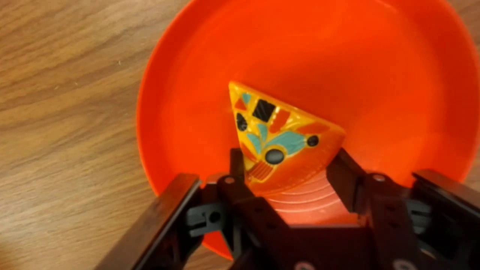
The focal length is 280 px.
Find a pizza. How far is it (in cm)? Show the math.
Pixel: (286, 141)
Endpoints: (253, 187), (289, 104)
Size in pixels = sqrt((289 - 253)^2 + (187 - 104)^2) = 90 px
True size: about 5.2 cm
Depth = focal length * true size / size in pixels = 280 * 5.2 / 90 = 16.2 cm
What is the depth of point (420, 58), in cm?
15.8
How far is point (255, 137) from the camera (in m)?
0.155
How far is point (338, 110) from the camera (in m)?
0.174
